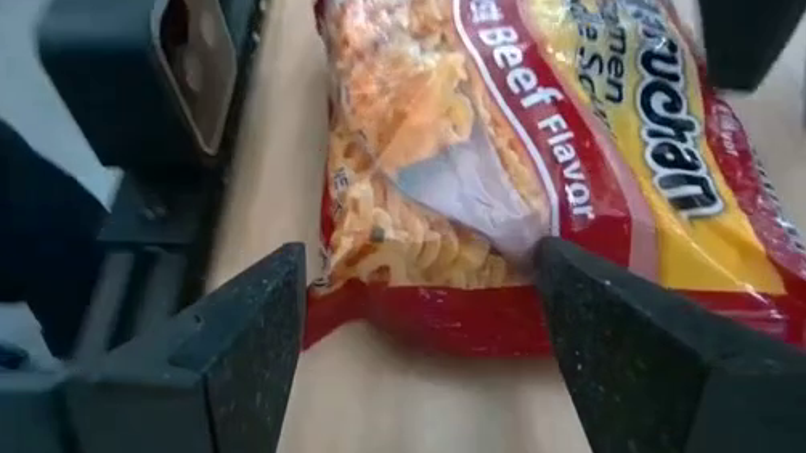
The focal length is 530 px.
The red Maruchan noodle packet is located 1.6 inches from the end effector's fingertips.
